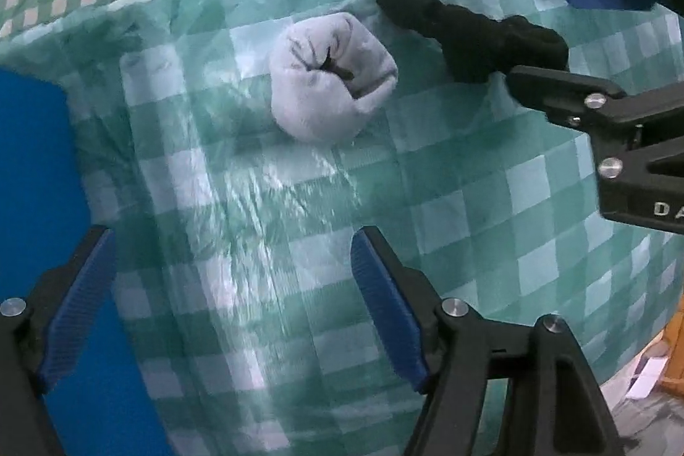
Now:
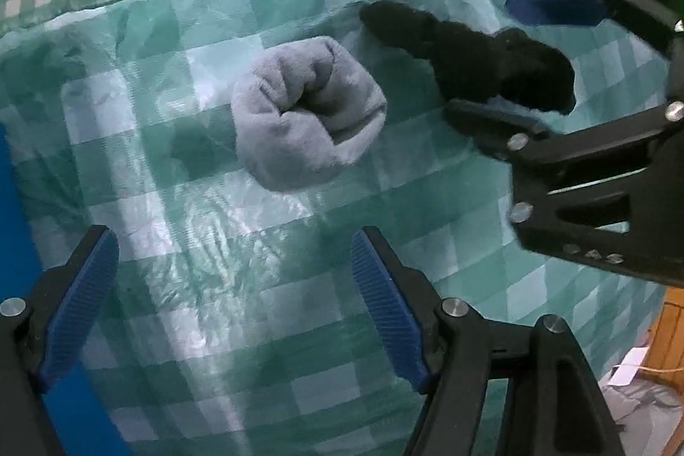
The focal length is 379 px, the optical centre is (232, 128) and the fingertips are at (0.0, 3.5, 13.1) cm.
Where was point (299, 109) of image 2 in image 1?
[324, 70]
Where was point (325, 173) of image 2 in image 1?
[345, 122]
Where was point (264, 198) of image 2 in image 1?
[294, 155]
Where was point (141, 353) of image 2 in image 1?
[176, 302]
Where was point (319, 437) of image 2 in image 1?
[338, 400]
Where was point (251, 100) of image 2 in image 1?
[284, 58]
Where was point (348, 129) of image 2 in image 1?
[364, 88]
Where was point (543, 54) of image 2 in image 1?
[545, 36]
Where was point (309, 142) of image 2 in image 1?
[331, 94]
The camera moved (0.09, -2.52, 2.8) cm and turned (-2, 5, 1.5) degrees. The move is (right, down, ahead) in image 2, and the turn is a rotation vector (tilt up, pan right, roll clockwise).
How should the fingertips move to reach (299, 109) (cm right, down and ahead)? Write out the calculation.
Match in image 1: (324, 70)
Lens distortion: small
With the camera's turn undone = (324, 70) rotated by (2, -5, -1.5) degrees = (288, 56)
Disparity in y = 56 - 109 = -53 px
Pixels from centre = 56 - 128 = -72 px
Depth = (focal length * move down - pixels from centre * move ahead) / disparity = (379 * (-2.52) - (-72) * 2.8) / (-53) = (-955.08 - (-201.6)) / (-53) = -753.48 / (-53) = 14.2 cm
Right of the camera = (x - centre x) * depth / focal length = (299 - 232) * 14.2 / 379 = 2.5 cm
Down from the camera = (y - centre y) * depth / focal length = (109 - 128) * 14.2 / 379 = -0.7 cm
Offset = (right, down, depth) - fingertips = (2.5, -0.7, 14.2) - (0.0, 3.5, 13.1) = (2.5, -4.2, 1.1) cm
Is that point where the fingertips would close? no
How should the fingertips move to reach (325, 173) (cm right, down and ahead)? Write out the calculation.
Match in image 1: (345, 122)
Lens distortion: small
With the camera's turn undone = (345, 122) rotated by (2, -5, -1.5) degrees = (310, 107)
Disparity in y = 107 - 173 = -66 px
Pixels from centre = 107 - 128 = -21 px
Depth = (focal length * move down - pixels from centre * move ahead) / disparity = (379 * (-2.52) - (-21) * 2.8) / (-66) = (-955.08 - (-58.8)) / (-66) = -896.28 / (-66) = 13.6 cm
Right of the camera ≈ 3.5 cm
Down from the camera ≈ 1.6 cm
Offset = (right, down, depth) - fingertips = (3.5, 1.6, 13.6) - (0.0, 3.5, 13.1) = (3.5, -1.9, 0.5) cm
Is that point where the fingertips would close? maybe
